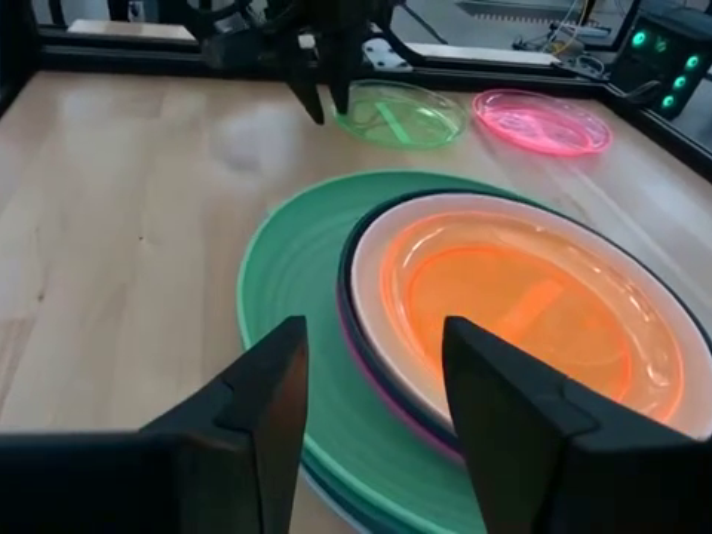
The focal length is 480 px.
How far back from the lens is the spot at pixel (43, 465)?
About 3.4 cm from the camera.
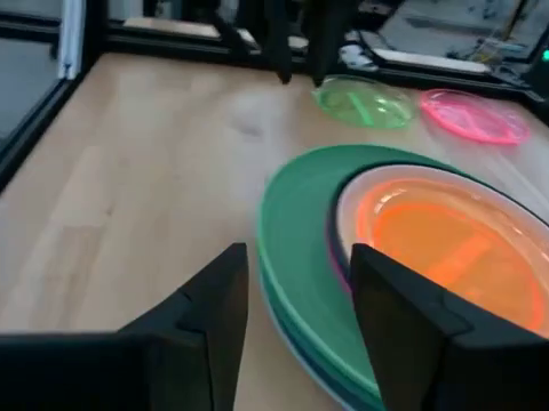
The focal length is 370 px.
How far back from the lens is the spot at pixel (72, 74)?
About 45.9 cm from the camera.
